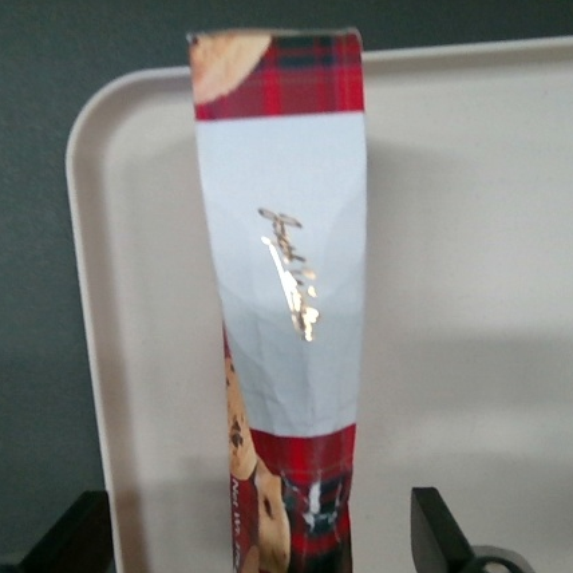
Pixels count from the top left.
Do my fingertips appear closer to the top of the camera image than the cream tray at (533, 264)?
no
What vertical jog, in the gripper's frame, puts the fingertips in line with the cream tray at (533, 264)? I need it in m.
0.069 m up
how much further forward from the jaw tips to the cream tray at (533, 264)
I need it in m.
about 0.054 m
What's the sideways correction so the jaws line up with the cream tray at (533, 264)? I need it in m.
0.107 m right
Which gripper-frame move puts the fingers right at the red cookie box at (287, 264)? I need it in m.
0.010 m right, 0.073 m up, 0.045 m back
